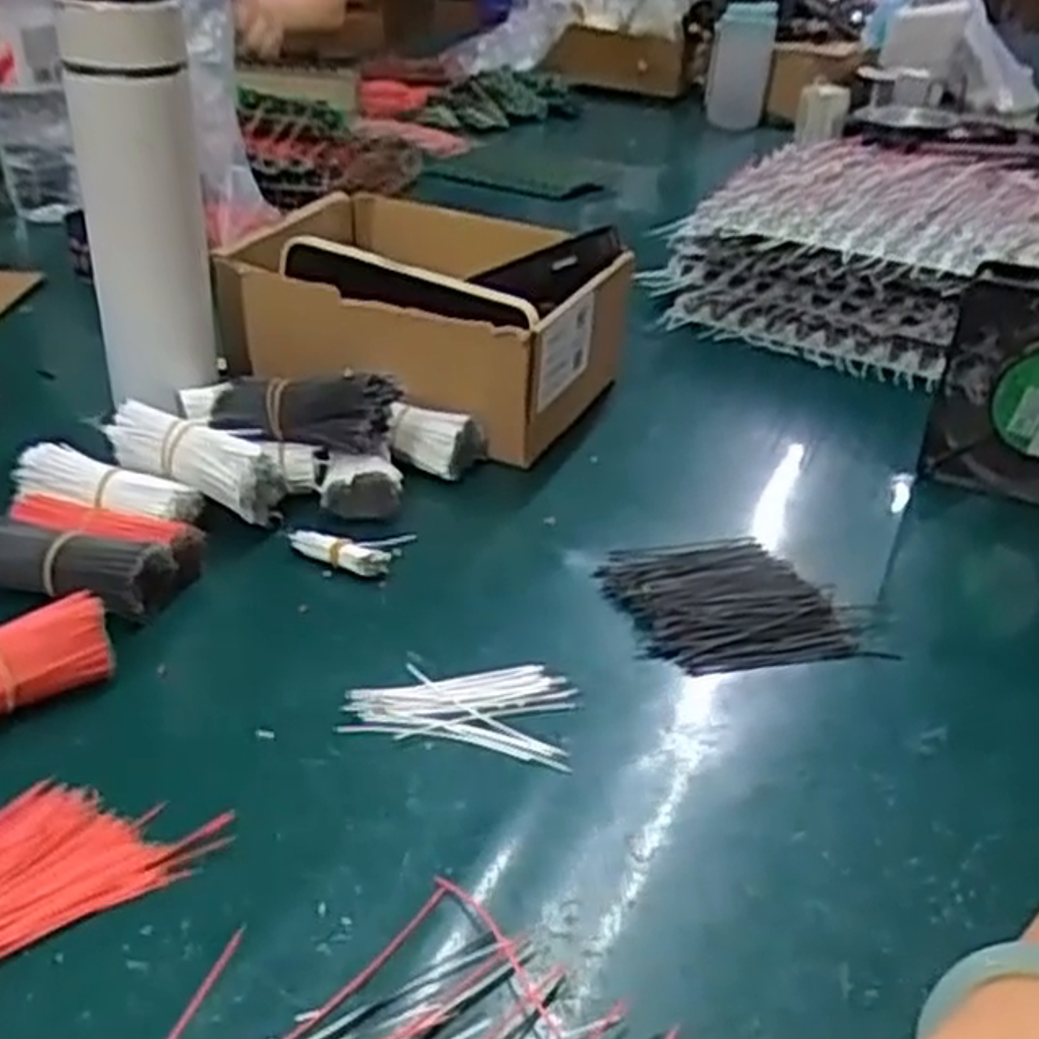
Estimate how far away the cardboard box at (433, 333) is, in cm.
72.5
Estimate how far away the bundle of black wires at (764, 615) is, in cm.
54.8
